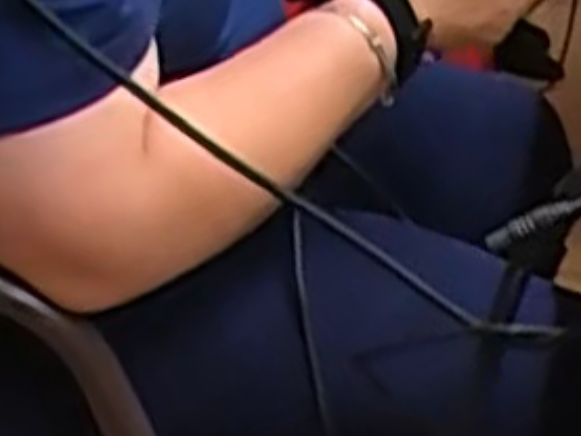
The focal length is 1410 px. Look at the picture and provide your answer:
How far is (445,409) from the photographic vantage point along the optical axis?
699 mm

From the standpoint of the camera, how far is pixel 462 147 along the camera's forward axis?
1224mm

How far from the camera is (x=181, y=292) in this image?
0.767 m

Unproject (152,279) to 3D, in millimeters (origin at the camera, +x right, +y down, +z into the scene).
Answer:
(-72, 32, 754)

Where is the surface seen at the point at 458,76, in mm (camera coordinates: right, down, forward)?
(135, -115, 1132)

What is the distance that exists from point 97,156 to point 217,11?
0.434 ft

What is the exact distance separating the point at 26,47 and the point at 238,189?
13.3 cm

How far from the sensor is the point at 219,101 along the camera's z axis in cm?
78.5

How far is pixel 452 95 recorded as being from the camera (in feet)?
3.776

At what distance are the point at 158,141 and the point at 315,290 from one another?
5.65 inches

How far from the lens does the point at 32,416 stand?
81.6 cm

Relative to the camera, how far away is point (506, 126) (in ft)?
4.029

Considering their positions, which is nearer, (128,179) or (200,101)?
(128,179)

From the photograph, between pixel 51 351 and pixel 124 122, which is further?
pixel 51 351

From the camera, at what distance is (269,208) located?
2.494ft

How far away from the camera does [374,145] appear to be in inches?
45.28

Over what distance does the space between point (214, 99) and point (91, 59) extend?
0.119 meters

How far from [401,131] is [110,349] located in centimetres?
44.5

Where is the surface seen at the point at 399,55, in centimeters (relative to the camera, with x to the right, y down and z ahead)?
(6.3, -9.4, 81.5)

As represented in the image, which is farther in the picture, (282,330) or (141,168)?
(282,330)

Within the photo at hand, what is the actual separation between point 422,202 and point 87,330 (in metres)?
0.553
